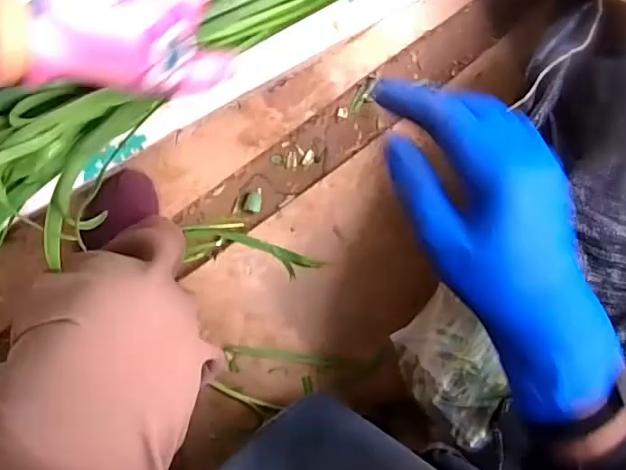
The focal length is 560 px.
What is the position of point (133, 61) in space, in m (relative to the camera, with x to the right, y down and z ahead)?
(-0.078, -0.075, 0.225)

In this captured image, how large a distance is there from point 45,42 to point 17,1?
0.020 metres

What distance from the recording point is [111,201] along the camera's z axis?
59.6cm

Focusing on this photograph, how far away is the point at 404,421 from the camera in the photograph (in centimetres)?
71.0

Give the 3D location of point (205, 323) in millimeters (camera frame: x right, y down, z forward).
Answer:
(-132, 114, 684)

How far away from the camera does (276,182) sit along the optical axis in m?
0.700

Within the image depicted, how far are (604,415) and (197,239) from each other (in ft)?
1.783

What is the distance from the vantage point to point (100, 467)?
269 mm

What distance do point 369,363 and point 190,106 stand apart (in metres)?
0.497

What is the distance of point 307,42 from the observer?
0.323 metres

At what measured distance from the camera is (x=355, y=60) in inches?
27.04

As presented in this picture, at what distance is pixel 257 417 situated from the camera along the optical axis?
27.20 inches

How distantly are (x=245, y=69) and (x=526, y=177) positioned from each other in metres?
0.175

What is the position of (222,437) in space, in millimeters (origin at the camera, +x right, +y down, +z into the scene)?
(-109, 271, 692)

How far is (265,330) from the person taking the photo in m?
0.696

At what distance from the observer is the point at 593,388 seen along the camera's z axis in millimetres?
235

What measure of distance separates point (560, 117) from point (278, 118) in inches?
13.46
